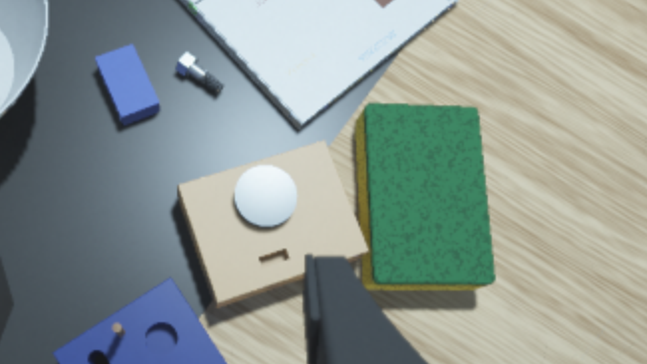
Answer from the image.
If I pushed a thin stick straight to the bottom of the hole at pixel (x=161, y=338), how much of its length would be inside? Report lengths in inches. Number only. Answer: 0.3
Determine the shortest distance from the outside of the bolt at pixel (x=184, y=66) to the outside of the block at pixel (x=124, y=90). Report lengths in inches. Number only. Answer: 0.7
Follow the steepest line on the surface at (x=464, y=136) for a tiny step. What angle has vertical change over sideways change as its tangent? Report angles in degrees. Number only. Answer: 0
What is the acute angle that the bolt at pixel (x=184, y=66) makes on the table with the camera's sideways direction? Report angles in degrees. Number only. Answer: 35
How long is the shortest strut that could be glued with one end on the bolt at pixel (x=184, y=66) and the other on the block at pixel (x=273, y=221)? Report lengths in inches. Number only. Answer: 2.1
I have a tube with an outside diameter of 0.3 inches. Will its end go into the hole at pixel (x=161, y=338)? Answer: Yes.
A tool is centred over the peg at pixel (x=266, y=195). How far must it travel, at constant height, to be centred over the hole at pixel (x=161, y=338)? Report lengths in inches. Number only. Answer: 3.7
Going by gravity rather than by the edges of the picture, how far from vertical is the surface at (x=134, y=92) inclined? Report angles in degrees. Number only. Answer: 90
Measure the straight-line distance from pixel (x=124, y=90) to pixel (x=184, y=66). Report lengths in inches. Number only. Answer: 1.5
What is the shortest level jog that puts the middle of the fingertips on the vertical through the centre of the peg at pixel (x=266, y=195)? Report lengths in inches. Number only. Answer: 3.8
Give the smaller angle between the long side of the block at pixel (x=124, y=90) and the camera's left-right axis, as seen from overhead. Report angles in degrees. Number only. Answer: 63
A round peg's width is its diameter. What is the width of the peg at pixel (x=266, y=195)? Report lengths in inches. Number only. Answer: 1.4
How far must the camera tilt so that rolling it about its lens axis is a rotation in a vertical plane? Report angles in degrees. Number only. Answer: 69
